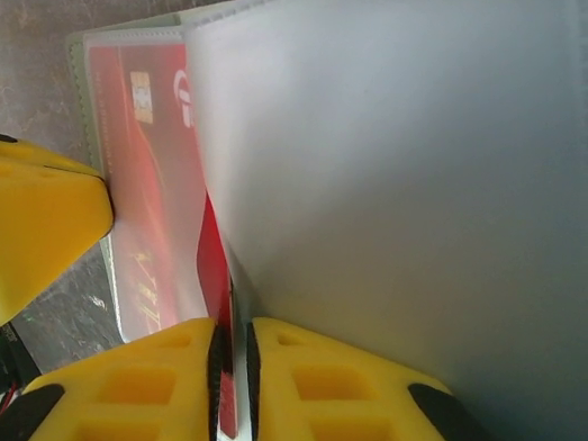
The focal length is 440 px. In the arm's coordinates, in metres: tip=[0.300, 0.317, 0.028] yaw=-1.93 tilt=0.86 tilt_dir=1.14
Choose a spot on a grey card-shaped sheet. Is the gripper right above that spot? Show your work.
Grey card-shaped sheet: pixel (390, 100)
Going straight down, the gripper lands at: (240, 333)
Gap right in the picture ≈ 0.023 m
Gap up in the picture ≈ 0.053 m
Picture right, in the arm's axes = (cos(yaw), sin(yaw)) = (cos(-1.93), sin(-1.93)) = (-0.352, -0.936)
Picture up, in the arm's axes = (-sin(yaw), cos(yaw)) = (0.936, -0.352)
Move = gap right × picture right + gap up × picture up = 0.023 × (-0.352, -0.936) + 0.053 × (0.936, -0.352) = (0.042, -0.040) m
Goal = tip + move = (0.300, 0.317) + (0.042, -0.040) = (0.342, 0.277) m
Distance to move = √(0.042² + (-0.040)²) = 0.058 m
Lined up (within 0.02 m)? 0.058 ≥ 0.02, so no
